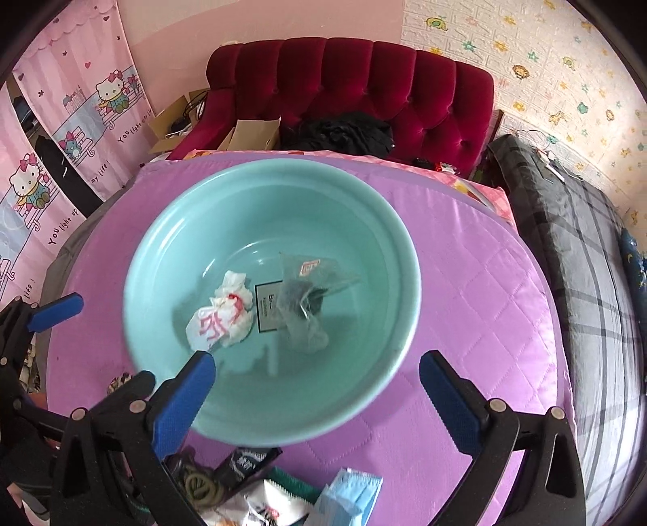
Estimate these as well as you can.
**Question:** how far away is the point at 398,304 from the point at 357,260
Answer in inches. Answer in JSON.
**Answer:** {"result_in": 3.5}

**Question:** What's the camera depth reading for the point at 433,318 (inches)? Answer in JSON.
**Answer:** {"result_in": 10.1}

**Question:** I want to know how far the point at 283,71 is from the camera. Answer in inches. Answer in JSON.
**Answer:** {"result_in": 28.5}

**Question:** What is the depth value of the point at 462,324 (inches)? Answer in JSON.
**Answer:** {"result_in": 9.8}

